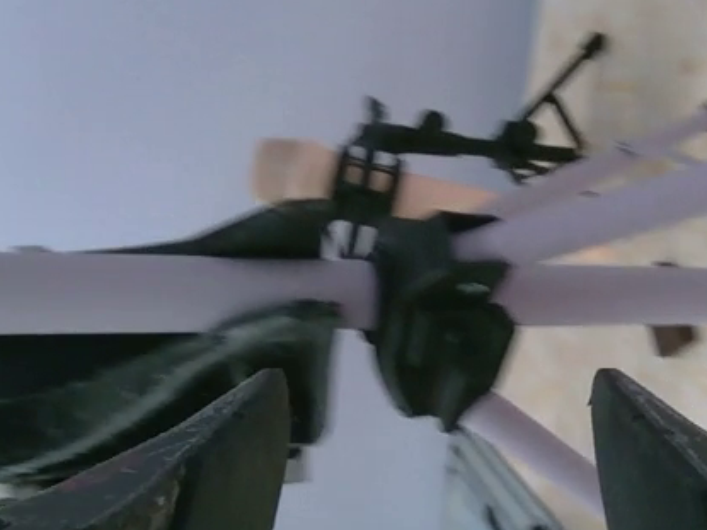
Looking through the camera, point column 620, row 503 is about 11.8 cm away.
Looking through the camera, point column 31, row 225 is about 69.2 cm away.
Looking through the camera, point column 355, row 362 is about 81.3 cm away.
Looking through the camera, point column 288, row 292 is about 18.7 cm away.
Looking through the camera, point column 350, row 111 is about 73.2 cm away.
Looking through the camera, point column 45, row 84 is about 66.7 cm away.
